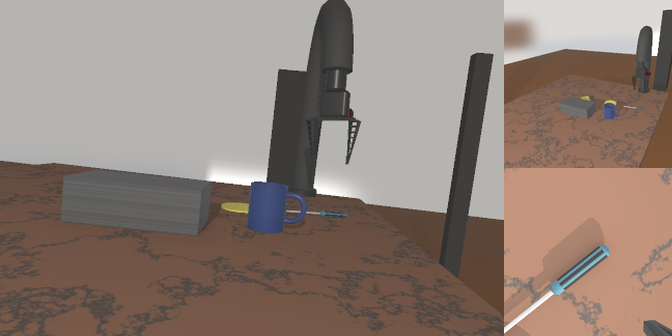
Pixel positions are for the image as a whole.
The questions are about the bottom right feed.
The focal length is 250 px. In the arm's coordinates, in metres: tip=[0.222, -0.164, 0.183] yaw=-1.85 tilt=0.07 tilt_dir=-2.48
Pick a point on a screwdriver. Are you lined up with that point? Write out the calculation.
Screwdriver: pixel (565, 281)
Spot straight below the gripper: (550, 261)
Offset right in the picture ≈ 0.012 m
Offset up in the picture ≈ -0.015 m
Picture right, in the arm's axes = (cos(yaw), sin(yaw)) = (cos(-1.85), sin(-1.85)) = (-0.276, -0.961)
Picture up, in the arm's axes = (-sin(yaw), cos(yaw)) = (0.961, -0.276)
Move = offset right × picture right + offset up × picture up = 0.012 × (-0.276, -0.961) + (-0.015) × (0.961, -0.276) = (-0.018, -0.007) m
New position = tip + move = (0.222, -0.164) + (-0.018, -0.007) = (0.204, -0.171) m
Length of the move = √((-0.018)² + (-0.007)²) = 0.019 m
Lined up (within 0.02 m)? 0.019 < 0.02, so yes
